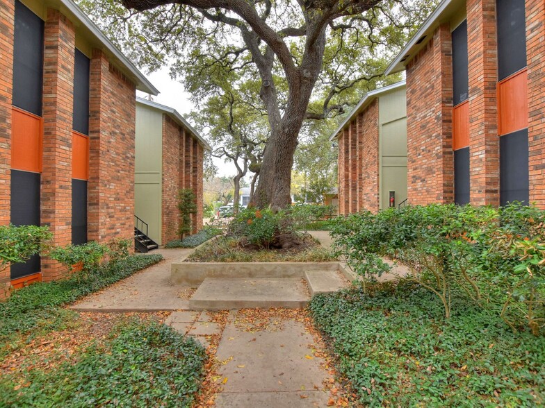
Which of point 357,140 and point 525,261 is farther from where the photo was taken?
point 357,140

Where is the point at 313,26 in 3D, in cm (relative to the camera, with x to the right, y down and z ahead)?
(101, -434, 632)

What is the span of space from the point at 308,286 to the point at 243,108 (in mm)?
15932

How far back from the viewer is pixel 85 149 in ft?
20.2

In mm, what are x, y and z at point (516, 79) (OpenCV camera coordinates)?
(4063, -2081, 4309)

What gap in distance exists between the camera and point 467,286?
3473mm

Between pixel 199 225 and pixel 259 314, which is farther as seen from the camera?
pixel 199 225

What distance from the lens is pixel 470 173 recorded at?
5.02 meters

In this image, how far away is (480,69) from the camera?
15.6ft

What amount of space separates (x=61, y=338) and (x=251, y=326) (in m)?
2.33

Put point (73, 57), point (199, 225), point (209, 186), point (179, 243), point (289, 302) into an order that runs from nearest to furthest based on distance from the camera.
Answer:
point (289, 302) → point (73, 57) → point (179, 243) → point (199, 225) → point (209, 186)

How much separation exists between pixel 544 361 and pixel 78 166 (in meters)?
7.93

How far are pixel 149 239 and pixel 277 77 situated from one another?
10948 millimetres

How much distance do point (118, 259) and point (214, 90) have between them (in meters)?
10.7

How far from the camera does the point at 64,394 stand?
2.06 m

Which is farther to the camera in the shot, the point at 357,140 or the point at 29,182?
the point at 357,140

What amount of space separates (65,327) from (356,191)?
11696 mm

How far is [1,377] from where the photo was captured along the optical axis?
2330 millimetres

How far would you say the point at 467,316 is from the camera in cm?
297

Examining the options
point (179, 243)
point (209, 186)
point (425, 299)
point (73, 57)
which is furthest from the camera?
point (209, 186)

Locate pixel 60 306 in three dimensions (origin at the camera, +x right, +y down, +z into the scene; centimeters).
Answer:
(-333, 162, 407)

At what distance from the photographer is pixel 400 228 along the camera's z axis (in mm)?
3371

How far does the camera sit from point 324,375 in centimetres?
259
